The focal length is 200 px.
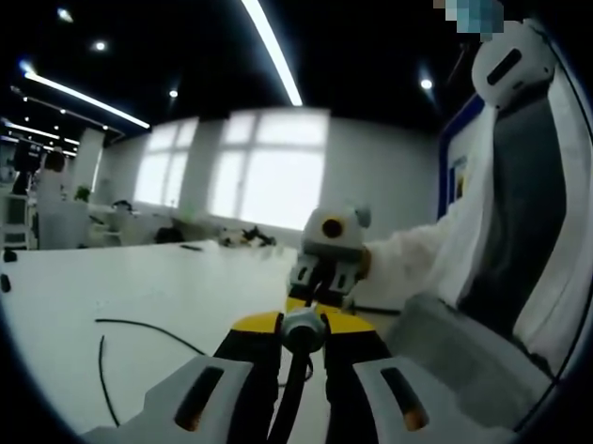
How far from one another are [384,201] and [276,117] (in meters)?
1.907

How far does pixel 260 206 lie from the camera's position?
2.629 meters

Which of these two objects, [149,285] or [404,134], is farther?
[404,134]

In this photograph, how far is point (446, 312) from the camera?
0.597 ft

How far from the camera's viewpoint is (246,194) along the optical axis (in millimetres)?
2666

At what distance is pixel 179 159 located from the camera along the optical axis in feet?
9.521

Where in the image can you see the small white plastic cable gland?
[303, 327]

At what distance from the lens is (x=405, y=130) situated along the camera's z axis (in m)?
2.263

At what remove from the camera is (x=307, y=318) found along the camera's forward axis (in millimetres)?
88

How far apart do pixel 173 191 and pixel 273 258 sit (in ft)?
8.275

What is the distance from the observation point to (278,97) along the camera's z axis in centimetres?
258.9

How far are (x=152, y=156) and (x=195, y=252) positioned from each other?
10.655 ft

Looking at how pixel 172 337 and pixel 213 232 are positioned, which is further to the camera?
pixel 213 232

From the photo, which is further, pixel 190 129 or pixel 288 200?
pixel 190 129

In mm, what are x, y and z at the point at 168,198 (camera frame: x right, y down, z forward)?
(-2218, -408, 2921)

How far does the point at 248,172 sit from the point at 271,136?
601mm

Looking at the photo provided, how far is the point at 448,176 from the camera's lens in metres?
1.921

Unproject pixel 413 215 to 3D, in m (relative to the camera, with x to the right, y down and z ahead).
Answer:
(1.518, -0.087, 2.253)
